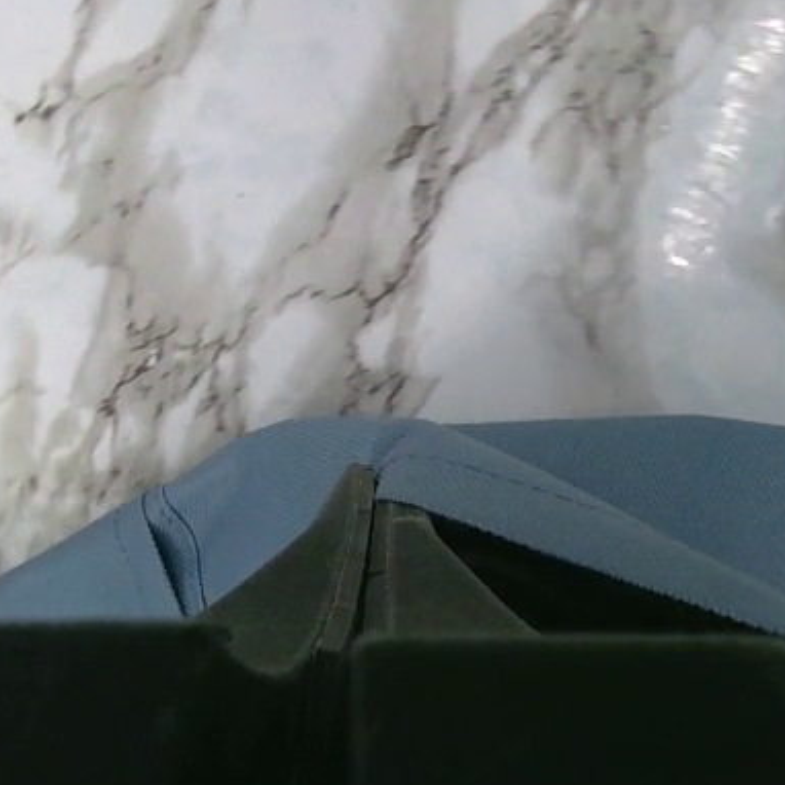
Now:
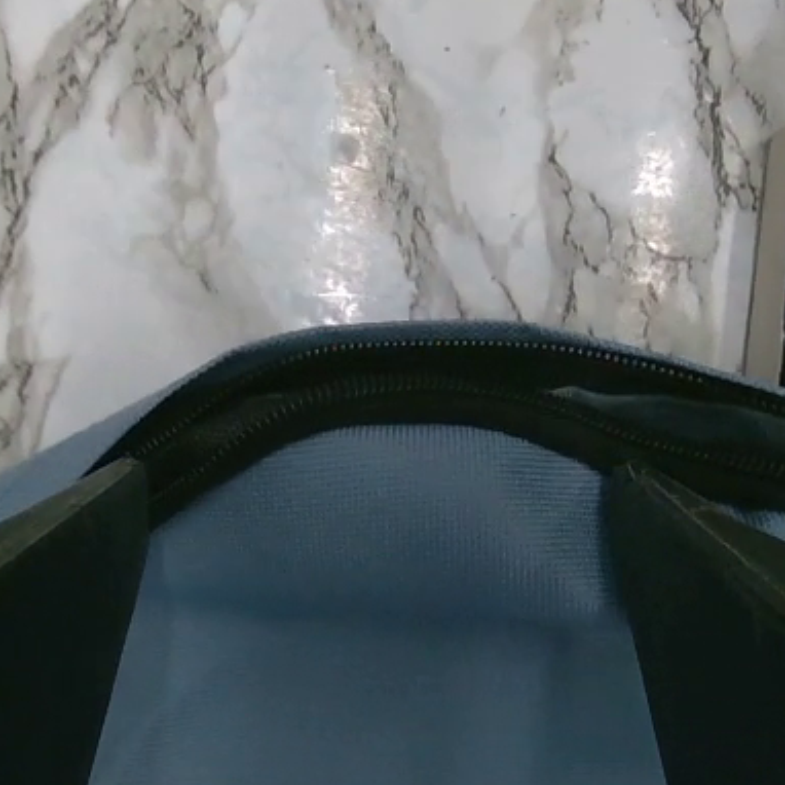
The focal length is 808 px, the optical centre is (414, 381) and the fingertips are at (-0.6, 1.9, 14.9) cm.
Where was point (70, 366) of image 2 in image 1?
[440, 387]
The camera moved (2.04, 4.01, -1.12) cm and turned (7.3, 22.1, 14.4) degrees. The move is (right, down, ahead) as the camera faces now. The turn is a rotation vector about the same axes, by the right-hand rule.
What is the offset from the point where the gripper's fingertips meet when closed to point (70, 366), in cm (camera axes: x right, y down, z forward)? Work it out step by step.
Match in image 1: (440, 387)
Lens distortion: small
With the camera's turn undone = (440, 387) rotated by (-7.3, -22.1, -14.4) degrees = (132, 529)
Parallax in y = 529 − 366 = 163 px
Pixels from centre = 529 − 381 = 148 px
Depth = (focal length × move down − pixels from centre × move ahead) ÷ parallax = (808 × 4.01 − 148 × (-1.12)) ÷ 163 = (3240.08 − (-165.76)) ÷ 163 = 3405.84 ÷ 163 = 20.9 cm
Right of the camera = (x − centre x) × depth ÷ focal length = (70 − 414) × 20.9 ÷ 808 = -8.9 cm
Down from the camera = (y − centre y) × depth ÷ focal length = (366 − 381) × 20.9 ÷ 808 = -0.4 cm
From the fingertips = (right, down, depth) − fingertips = (-8.9, -0.4, 20.9) − (-0.6, 1.9, 14.9) = (-8.3, -2.3, 6.0) cm
Is that point where the fingertips would close? no
